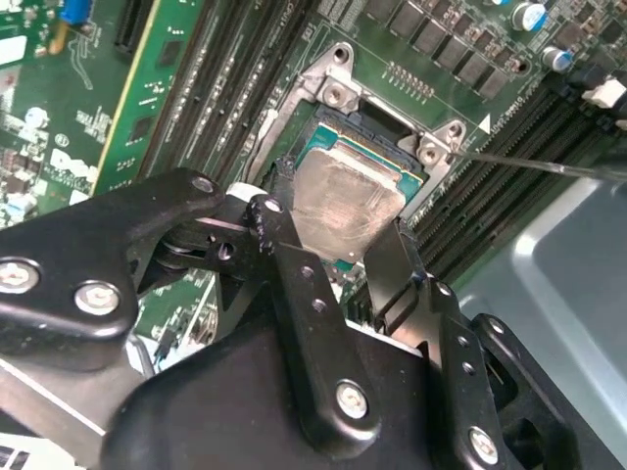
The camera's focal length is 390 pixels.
> How far is point (206, 328) from me, looking through this camera (meters)? Tell me briefly.
The depth is 0.216 m.
> How far is point (271, 94) from me, looking through this camera (meters)? Tell me briefly.
The depth is 0.150 m.
> How far is point (193, 136) from me, looking through this camera (meters)? Tell me briefly.
The depth is 0.159 m.
> How far is point (463, 295) from me, looking through this camera (meters)? Tell me briefly.
The depth is 0.205 m.
> How far is point (290, 383) from me, looking through this camera (meters)? Tell me briefly.
The depth is 0.066 m.
> How far is point (305, 101) from me, looking through this camera (meters)? Tell me briefly.
The depth is 0.151 m.
